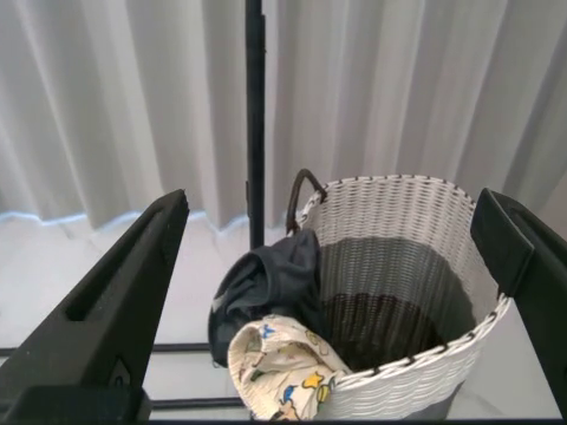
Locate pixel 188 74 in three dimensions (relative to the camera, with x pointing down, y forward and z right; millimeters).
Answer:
(-390, 1087, -268)

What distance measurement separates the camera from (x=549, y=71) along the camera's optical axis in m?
1.103

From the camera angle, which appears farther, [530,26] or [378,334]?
[530,26]

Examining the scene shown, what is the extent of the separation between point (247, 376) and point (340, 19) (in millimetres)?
942

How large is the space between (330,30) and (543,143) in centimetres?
83.6

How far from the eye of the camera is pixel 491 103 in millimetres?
1146

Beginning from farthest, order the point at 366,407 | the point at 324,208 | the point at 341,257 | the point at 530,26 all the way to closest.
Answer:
the point at 530,26 > the point at 341,257 > the point at 324,208 > the point at 366,407

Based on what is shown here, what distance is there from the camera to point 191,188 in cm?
130.8

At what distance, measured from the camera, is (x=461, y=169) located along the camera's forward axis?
1271 millimetres

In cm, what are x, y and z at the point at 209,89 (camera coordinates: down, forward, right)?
(-34.4, 106.6, -20.4)

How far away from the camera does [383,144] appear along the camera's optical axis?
1.215m

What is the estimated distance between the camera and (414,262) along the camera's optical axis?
2.692ft

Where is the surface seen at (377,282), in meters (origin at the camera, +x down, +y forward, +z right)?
(0.161, 0.862, 0.216)

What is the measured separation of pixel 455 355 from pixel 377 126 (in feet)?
2.942

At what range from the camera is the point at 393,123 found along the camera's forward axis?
1.166 meters

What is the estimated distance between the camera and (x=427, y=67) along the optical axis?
1075 mm

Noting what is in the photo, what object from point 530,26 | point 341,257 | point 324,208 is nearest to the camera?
point 324,208

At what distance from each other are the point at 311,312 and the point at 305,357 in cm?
10.3

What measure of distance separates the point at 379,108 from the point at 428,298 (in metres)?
0.614

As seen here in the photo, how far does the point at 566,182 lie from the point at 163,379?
121.2cm

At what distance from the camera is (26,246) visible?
1.185 metres

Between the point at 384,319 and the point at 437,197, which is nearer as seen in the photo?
the point at 437,197
